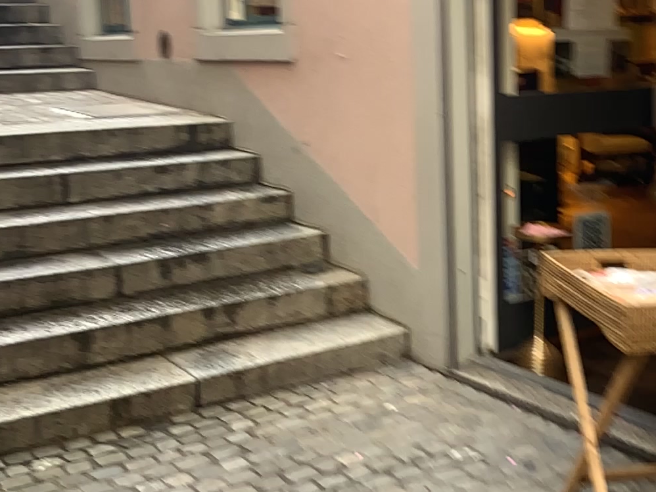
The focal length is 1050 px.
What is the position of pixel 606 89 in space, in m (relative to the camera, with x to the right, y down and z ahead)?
(1.28, -0.71, 4.71)

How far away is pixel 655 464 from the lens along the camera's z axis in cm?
333

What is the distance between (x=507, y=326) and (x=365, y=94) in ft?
3.96

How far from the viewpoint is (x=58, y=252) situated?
15.6ft

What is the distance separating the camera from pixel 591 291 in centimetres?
261

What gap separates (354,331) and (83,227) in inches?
53.2

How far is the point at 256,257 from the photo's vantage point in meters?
4.84

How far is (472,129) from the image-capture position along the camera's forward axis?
4.14 metres

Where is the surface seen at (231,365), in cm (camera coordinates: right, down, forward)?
(-36, 46, 413)

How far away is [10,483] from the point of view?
3480 mm

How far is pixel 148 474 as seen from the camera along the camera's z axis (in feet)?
11.6

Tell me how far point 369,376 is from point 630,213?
136cm

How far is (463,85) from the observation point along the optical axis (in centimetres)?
413

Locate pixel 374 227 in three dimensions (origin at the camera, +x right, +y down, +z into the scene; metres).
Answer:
(0.21, -0.08, 4.73)

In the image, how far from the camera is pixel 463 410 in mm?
3996
